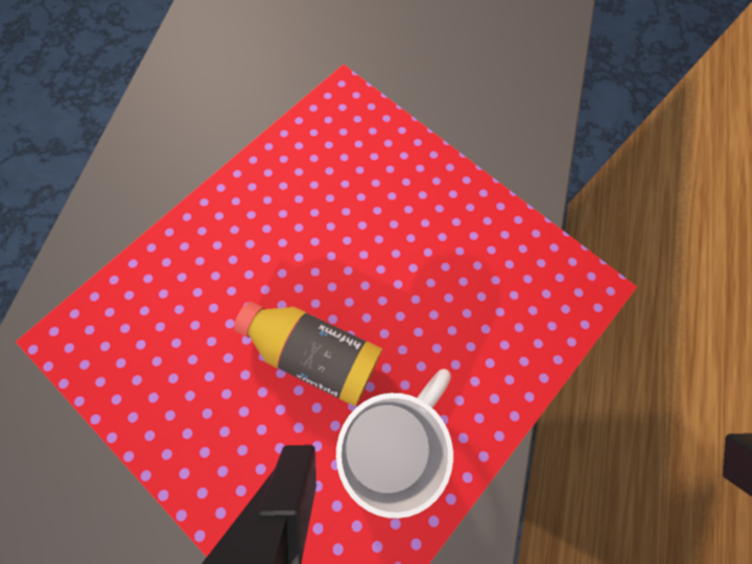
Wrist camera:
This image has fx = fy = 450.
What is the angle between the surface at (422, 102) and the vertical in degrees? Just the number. 90
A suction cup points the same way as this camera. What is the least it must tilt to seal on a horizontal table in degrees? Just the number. 18
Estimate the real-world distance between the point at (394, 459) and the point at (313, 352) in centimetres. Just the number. 12
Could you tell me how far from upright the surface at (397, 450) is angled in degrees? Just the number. 90
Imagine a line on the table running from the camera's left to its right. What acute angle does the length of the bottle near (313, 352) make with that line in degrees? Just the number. 25
